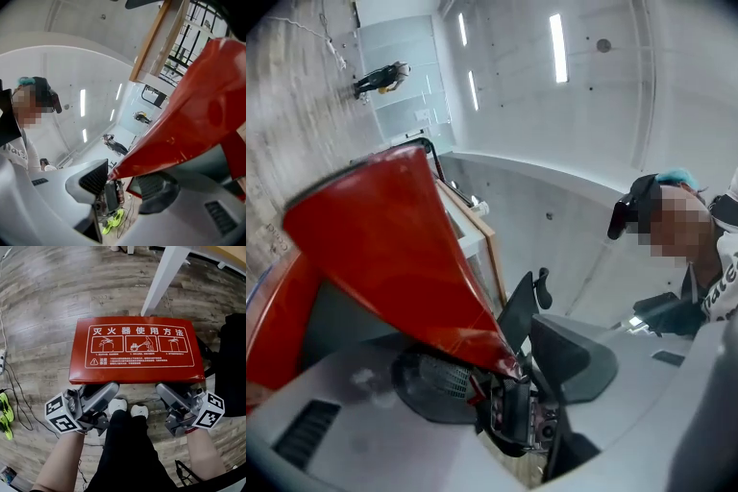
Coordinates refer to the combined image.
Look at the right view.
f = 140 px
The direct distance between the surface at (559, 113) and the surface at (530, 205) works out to 8.5 ft.
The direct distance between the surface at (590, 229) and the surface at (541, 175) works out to 6.2 ft.
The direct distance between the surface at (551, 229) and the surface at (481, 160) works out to 8.7 ft.
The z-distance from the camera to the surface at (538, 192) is 12.3 ft.
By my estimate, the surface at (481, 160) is 10.5 ft from the camera.
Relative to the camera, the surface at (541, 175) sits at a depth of 6.2 ft.
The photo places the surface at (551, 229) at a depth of 13.1 ft.
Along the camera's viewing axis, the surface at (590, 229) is 9.3 ft out.
